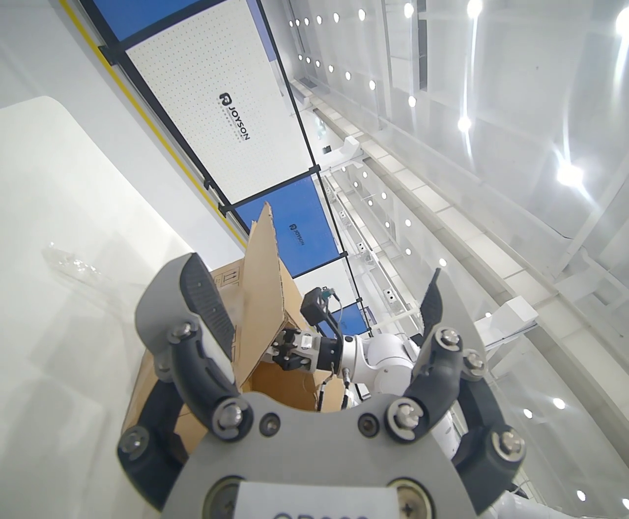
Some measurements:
The point at 175,92: how much farther than the point at 278,381? Round it.
Answer:
about 1.2 meters
How far away does the point at 543,289 sit from the point where this was shot? Round it.
Answer:
about 6.6 meters
Which is more close to camera, the point at 151,86 or the point at 505,110?
Answer:
the point at 151,86
Can you measure the point at 505,110 to the point at 314,391? Round it.
Answer:
about 9.1 meters
does the camera sit more than 1 meter from the point at 314,391
True or false?
Answer:
false
how far away is the point at 514,72 from the camera in this shot
Round it.
Answer:
about 5.7 meters
What distance separates the point at 514,72 from the point at 543,289? Round it.
Answer:
about 6.1 meters
